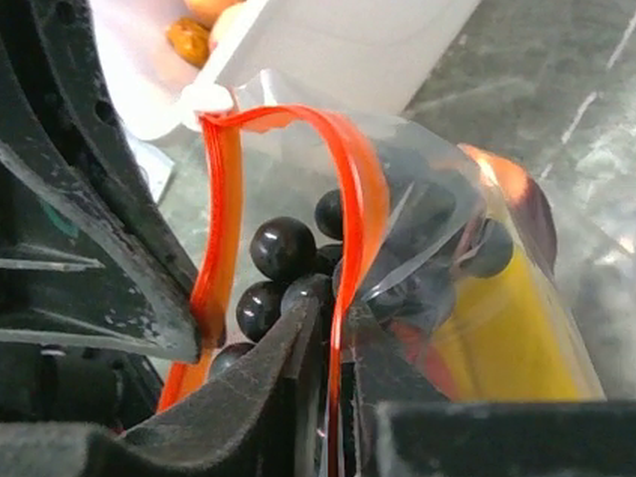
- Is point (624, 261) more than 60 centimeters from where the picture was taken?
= No.
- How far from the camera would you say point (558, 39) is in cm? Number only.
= 35.2
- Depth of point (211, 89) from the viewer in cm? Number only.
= 29.6
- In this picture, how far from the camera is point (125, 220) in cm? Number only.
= 19.2
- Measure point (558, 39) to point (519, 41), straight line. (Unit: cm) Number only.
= 2.5
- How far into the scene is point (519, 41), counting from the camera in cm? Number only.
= 37.0
